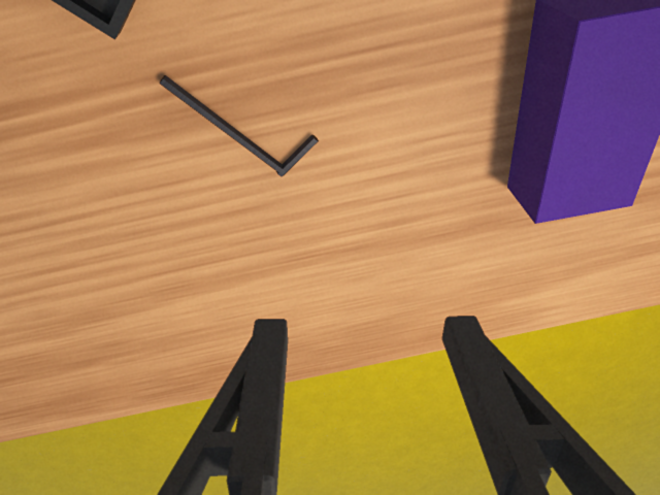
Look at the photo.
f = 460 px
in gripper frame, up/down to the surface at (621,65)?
up 3.3 centimetres
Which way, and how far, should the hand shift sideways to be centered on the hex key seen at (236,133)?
left 4.9 centimetres
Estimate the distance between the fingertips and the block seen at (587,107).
16.8 centimetres
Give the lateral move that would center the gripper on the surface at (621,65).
right 11.7 centimetres
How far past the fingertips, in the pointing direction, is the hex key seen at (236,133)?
14.7 centimetres
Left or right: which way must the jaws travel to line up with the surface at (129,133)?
left
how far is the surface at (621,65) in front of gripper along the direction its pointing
12.4 centimetres
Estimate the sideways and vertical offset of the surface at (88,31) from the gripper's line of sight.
left 10.4 centimetres, then up 4.6 centimetres
